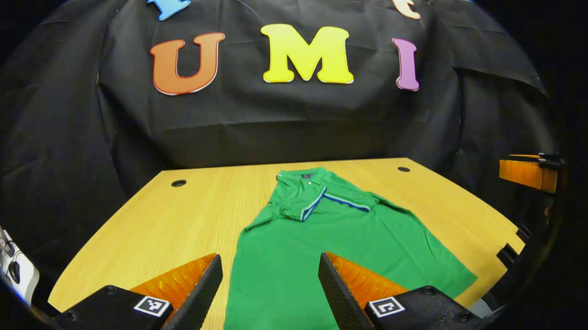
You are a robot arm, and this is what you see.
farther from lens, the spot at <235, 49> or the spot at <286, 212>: spot at <235, 49>
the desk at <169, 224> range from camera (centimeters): 35
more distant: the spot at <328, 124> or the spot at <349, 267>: spot at <328, 124>
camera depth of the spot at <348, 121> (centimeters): 73
